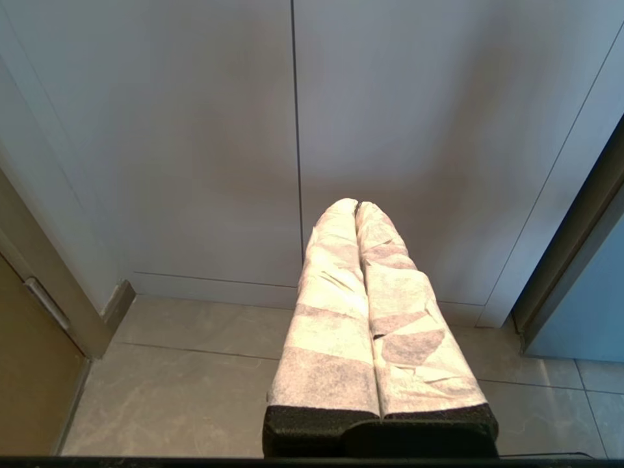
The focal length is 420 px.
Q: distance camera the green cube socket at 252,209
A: Not found
Q: i need the depth for pixel 117,361
A: 105.3 cm
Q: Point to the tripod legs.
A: No tripod legs in view
Q: Looking at this photo, what's the depth of the tiled floor at 194,384?
A: 101.9 cm
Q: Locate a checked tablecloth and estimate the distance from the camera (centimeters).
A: Not in this picture
Q: What's the depth of pixel 67,295 in this frame?
A: 88.3 cm
